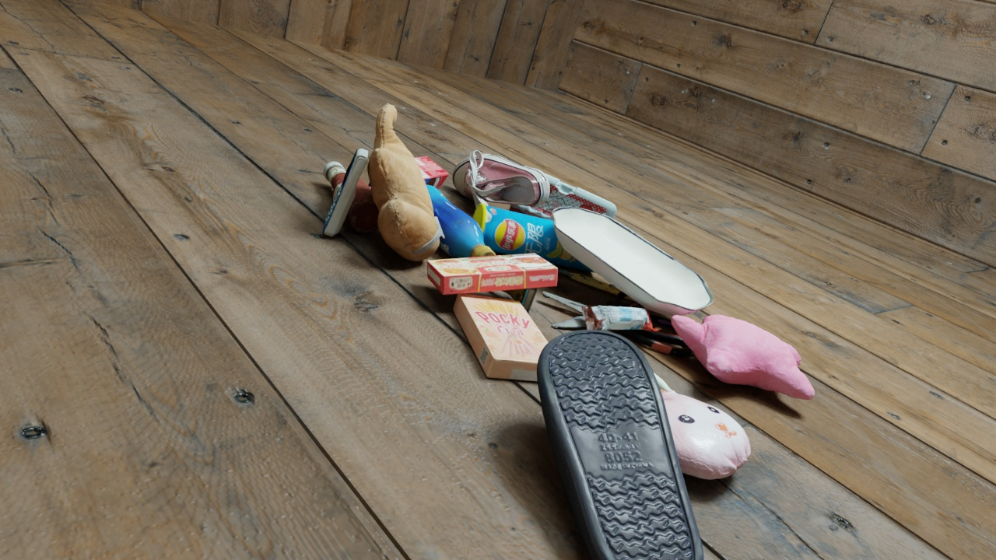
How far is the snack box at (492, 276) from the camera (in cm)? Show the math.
Opposite edges: (427, 277), (557, 270)
True size across the view ≈ 16.5 cm
Size in pixels = sqrt((557 - 427)^2 + (277 - 270)^2) = 130 px
Focal length ≈ 710 px
Distance from the camera = focal length * true size / size in pixels = 710 * 16.5 / 130 = 90.1 cm
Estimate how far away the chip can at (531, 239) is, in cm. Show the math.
Opposite edges: (477, 206), (589, 271)
True size across the view ≈ 20.5 cm
Size in pixels = sqrt((589 - 477)^2 + (271 - 206)^2) = 129 px
Distance from the camera = focal length * true size / size in pixels = 710 * 20.5 / 129 = 112.8 cm
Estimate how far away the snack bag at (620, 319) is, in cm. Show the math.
Opposite edges: (584, 317), (651, 319)
True size across the view ≈ 8.8 cm
Size in pixels = sqrt((651 - 584)^2 + (319 - 317)^2) = 67 px
Distance from the camera = focal length * true size / size in pixels = 710 * 8.8 / 67 = 93.3 cm
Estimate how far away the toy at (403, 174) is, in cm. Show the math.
Opposite edges: (379, 111), (428, 258)
True size across the view ≈ 21.5 cm
Size in pixels = sqrt((428 - 379)^2 + (258 - 111)^2) = 155 px
Distance from the camera = focal length * true size / size in pixels = 710 * 21.5 / 155 = 98.5 cm
